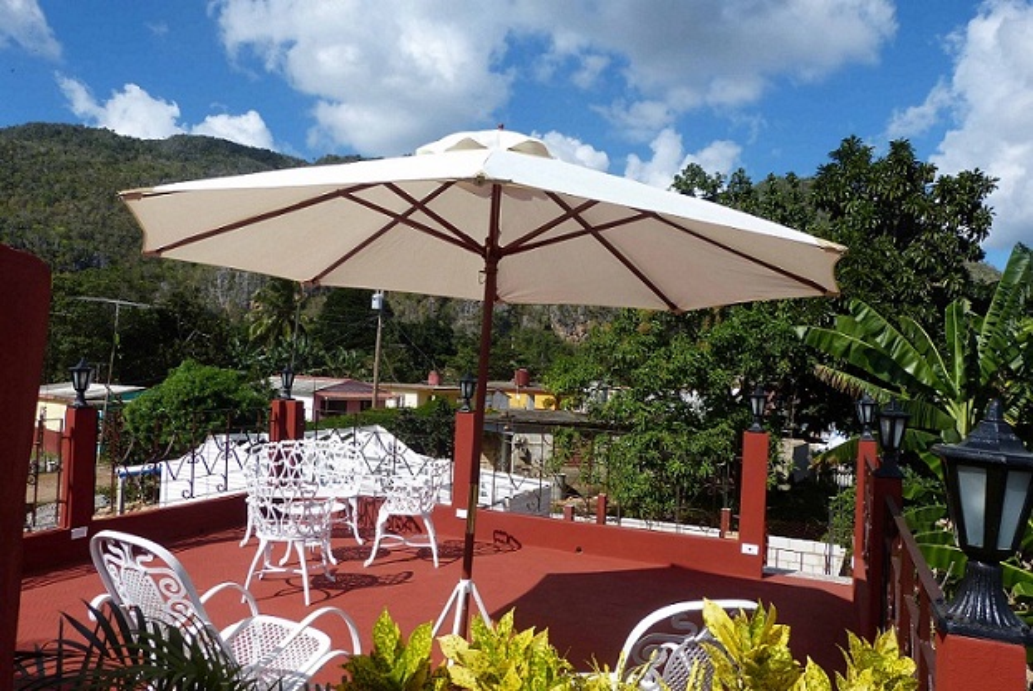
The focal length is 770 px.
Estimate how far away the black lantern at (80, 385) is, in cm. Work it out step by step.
Edges: (83, 357), (76, 405)
Physical size: about 36.0 cm
Apparent size = sqrt((83 - 76)^2 + (405 - 357)^2) = 49 px
Distance = focal length * physical size / apparent size = 770 * 36.0 / 49 = 565.7 cm
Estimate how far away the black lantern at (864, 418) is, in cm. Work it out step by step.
Edges: (866, 394), (866, 437)
Physical size: about 35.0 cm
Apparent size = 437 - 394 = 43 px
Distance = focal length * physical size / apparent size = 770 * 35.0 / 43 = 626.7 cm
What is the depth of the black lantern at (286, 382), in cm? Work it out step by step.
Edges: (287, 364), (288, 400)
Physical size: about 36.9 cm
Apparent size = sqrt((288 - 287)^2 + (400 - 364)^2) = 36 px
Distance = focal length * physical size / apparent size = 770 * 36.9 / 36 = 789.2 cm
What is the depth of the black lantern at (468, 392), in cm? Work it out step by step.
Edges: (468, 373), (468, 410)
Physical size: about 34.8 cm
Apparent size = 410 - 373 = 37 px
Distance = focal length * physical size / apparent size = 770 * 34.8 / 37 = 724.2 cm
